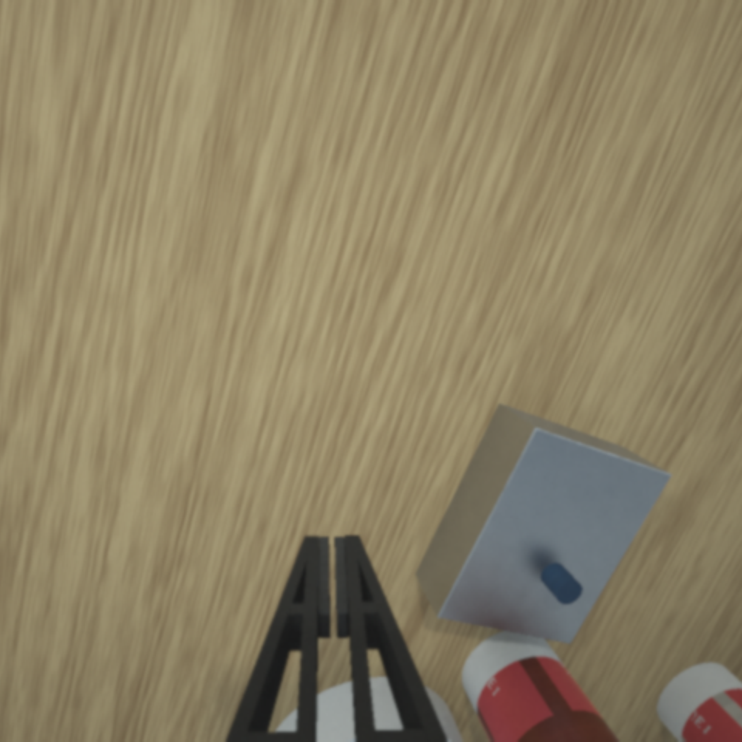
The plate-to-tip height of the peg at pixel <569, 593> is 1.0cm.
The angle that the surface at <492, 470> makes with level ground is 90°.
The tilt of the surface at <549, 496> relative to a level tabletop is 0°.
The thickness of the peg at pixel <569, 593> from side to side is 1.0cm.
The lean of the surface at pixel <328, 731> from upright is 0°.
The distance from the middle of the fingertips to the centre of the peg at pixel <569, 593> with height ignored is 10.9cm.
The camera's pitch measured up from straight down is 23°.
